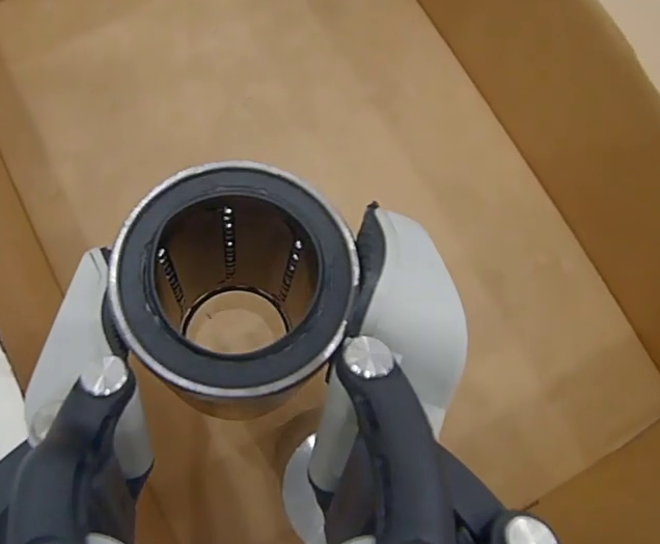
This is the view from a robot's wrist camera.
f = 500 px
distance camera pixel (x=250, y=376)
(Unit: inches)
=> 3.8 inches
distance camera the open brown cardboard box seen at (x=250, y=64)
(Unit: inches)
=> 8.3 inches
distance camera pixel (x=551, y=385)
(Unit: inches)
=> 8.2 inches
